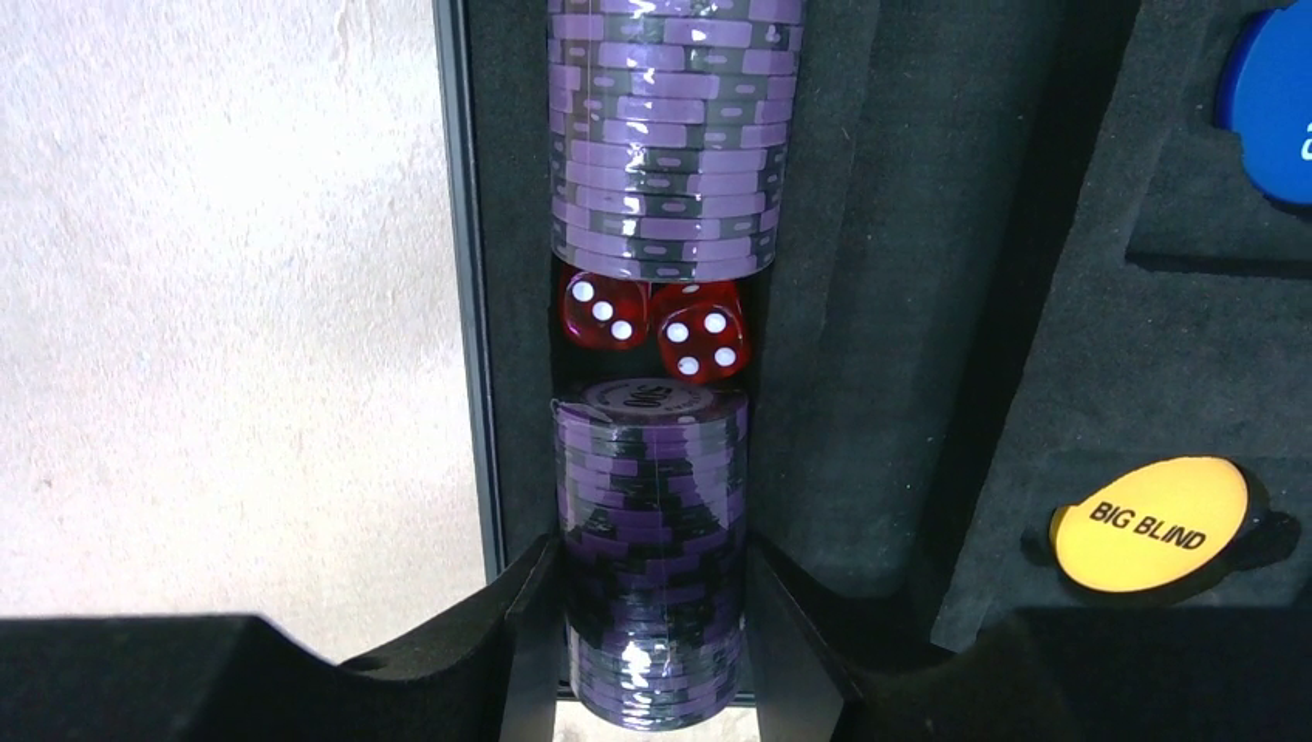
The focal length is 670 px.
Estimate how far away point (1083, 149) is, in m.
0.11
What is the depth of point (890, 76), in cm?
12.5
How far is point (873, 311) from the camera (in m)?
0.15
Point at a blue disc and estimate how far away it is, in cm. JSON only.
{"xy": [1264, 101], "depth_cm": 12.4}
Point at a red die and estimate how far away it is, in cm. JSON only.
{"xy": [695, 308], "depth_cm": 12.0}
